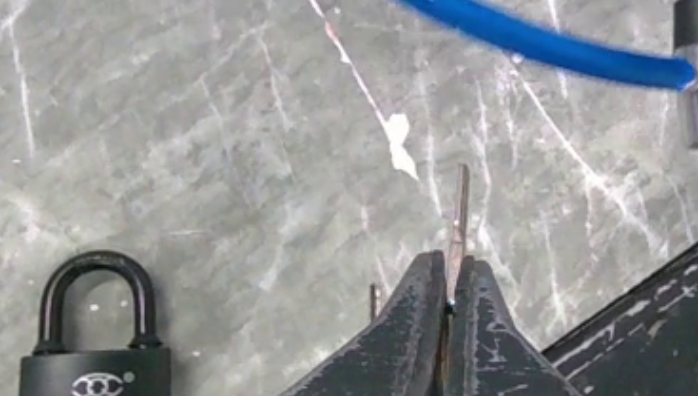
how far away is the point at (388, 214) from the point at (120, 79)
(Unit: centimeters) 13.2 centimeters
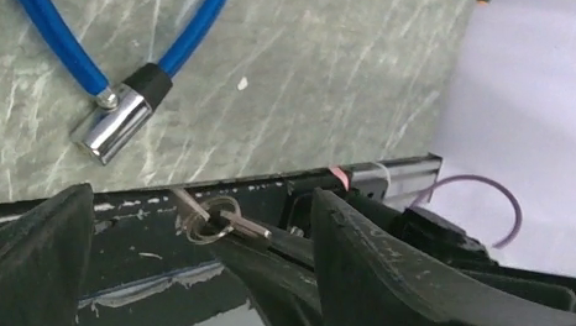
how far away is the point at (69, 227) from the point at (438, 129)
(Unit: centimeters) 72.0 centimeters
